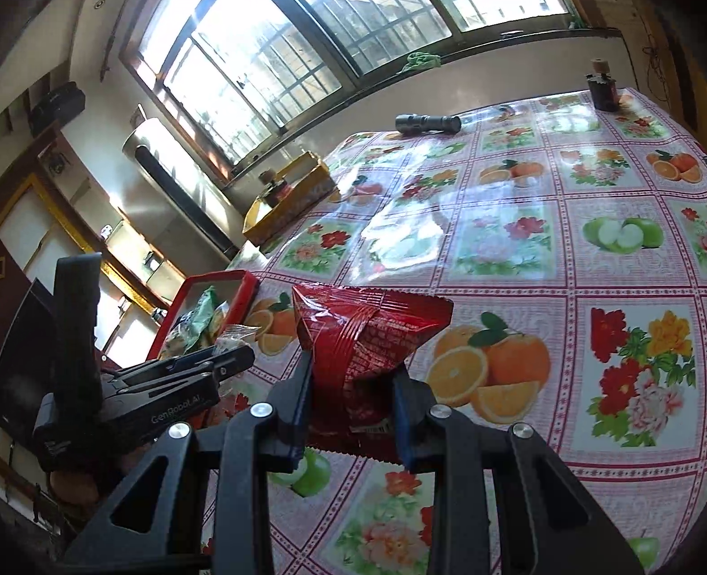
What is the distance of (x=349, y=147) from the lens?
0.582 metres

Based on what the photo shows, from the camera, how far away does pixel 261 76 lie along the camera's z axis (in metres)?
1.325

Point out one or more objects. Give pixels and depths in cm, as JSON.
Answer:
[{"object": "red snack bag", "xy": [375, 335], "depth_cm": 10.6}]

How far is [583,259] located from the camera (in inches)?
6.39

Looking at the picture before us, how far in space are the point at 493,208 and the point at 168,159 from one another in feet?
6.844

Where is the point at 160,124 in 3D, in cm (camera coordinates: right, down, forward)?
(-141.1, -120.2, 140.2)

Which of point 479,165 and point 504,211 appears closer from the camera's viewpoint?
point 504,211

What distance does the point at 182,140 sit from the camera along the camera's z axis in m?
1.616

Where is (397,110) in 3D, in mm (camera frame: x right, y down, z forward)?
(208, -819, 1089)

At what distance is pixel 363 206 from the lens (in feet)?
1.296

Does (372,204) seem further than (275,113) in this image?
No

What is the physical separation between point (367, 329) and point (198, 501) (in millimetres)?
86

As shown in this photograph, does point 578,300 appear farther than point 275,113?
No

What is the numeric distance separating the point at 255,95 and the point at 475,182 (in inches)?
67.99

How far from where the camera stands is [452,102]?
0.952 m

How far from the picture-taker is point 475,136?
1.289ft

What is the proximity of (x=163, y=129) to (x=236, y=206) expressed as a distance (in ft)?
3.035

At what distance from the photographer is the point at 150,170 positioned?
1.435m
